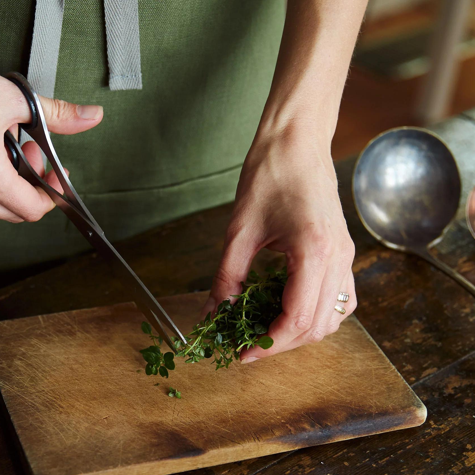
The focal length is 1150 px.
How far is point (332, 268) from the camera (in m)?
0.69
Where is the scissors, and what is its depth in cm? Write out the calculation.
Location: (79, 210)
Opposite edges: (7, 76), (175, 350)
Size in pixels = √((175 − 7)² + (350 − 76)²) = 321 px
Real size ≈ 20.3 cm
Distance = focal length × real size / size in pixels = 1150 × 20.3 / 321 = 72.7 cm
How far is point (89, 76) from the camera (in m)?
0.81
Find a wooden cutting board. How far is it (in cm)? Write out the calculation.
Location: (213, 412)
Opposite edges: (2, 395), (421, 401)
Size in pixels = √((421 − 2)² + (401 − 395)²) = 419 px
Real size ≈ 25.4 cm
Distance = focal length × real size / size in pixels = 1150 × 25.4 / 419 = 69.7 cm
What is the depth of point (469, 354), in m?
0.76
